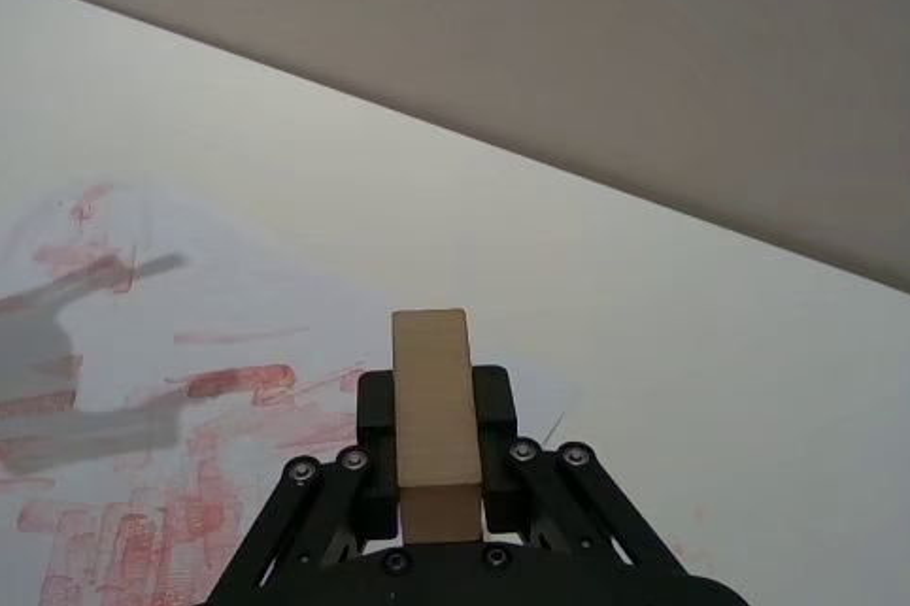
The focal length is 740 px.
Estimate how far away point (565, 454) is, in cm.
14.2
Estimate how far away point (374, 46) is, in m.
0.473
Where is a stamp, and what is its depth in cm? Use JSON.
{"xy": [431, 399], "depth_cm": 15.3}
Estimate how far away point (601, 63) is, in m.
0.397
